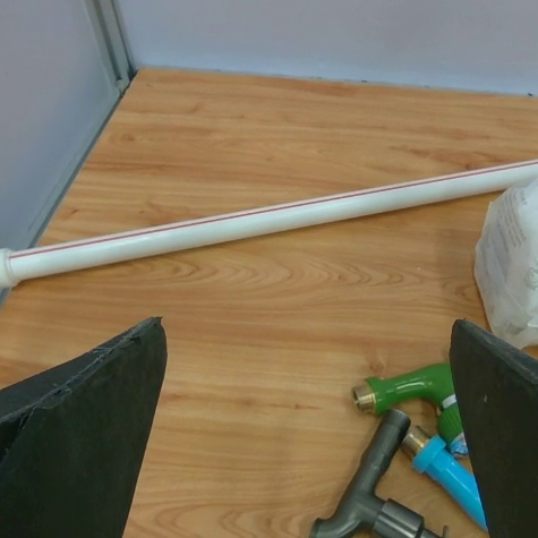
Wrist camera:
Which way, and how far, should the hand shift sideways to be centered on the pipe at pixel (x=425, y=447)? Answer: Right by 77 mm.
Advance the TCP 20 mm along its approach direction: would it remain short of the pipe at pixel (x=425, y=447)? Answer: Yes.
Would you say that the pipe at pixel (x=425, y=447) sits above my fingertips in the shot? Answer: No.
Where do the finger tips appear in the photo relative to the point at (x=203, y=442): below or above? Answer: Above.
